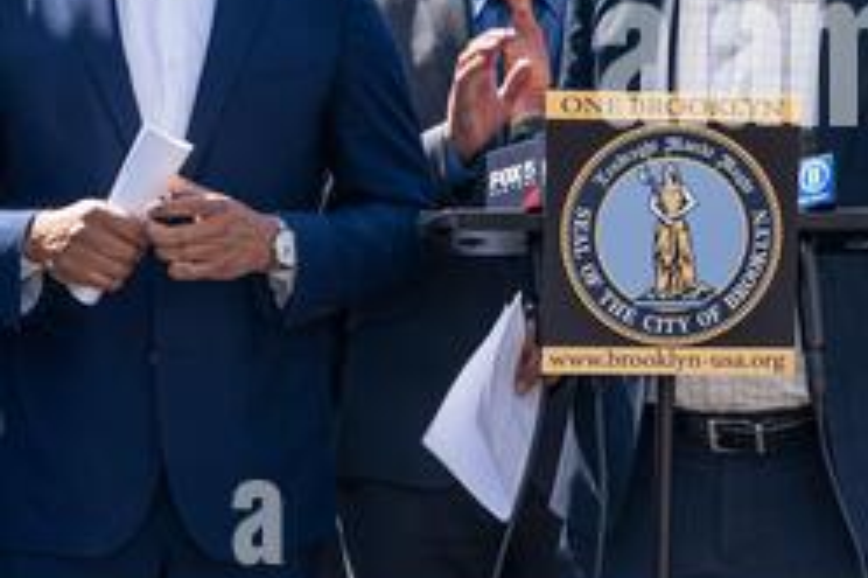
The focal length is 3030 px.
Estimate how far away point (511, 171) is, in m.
5.17
